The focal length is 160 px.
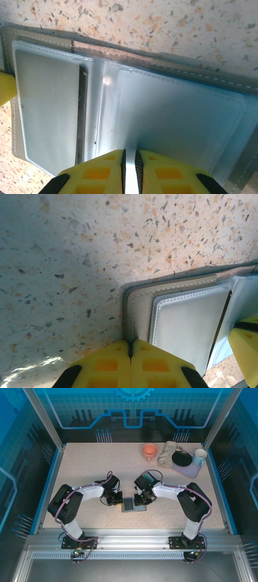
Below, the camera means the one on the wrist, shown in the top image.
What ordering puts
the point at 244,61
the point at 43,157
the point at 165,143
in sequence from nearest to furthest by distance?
the point at 244,61 → the point at 165,143 → the point at 43,157

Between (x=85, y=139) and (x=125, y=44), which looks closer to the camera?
(x=125, y=44)

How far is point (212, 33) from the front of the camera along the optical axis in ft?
0.211

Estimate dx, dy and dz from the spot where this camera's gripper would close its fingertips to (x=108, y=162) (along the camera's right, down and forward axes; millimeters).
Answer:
(-11, -5, -20)

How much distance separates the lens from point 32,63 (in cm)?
10.2

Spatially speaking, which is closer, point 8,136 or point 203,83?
point 203,83

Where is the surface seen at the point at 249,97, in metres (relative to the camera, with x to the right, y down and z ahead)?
(0.051, 0.000, 0.066)

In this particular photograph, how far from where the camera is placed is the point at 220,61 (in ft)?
0.218

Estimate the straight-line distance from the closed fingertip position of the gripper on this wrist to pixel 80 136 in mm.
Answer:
37

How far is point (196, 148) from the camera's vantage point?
79 mm

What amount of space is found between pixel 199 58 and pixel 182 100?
0.80 inches

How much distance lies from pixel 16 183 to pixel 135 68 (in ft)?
0.624

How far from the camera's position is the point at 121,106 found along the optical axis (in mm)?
88

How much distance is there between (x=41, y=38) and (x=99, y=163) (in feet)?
0.265

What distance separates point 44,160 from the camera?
13.0 cm

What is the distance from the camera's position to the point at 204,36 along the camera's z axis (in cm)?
6.6

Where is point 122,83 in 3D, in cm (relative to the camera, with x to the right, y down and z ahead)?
(-0.4, -0.8, 8.3)

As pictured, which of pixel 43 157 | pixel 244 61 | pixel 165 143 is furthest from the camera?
pixel 43 157

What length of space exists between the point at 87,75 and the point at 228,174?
0.298 feet

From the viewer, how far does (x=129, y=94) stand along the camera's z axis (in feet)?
0.274

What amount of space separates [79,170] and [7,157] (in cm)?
14.4

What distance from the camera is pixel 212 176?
82mm

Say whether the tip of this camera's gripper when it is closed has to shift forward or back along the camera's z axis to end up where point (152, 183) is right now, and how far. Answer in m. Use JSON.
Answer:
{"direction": "back", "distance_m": 0.036}

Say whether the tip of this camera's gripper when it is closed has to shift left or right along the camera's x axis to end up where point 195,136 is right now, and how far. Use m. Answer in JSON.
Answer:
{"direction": "right", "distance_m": 0.031}

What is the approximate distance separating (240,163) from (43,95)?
0.395ft

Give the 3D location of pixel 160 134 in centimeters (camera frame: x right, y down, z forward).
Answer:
(1.6, 1.9, 8.4)

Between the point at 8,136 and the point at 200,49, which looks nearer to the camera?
the point at 200,49
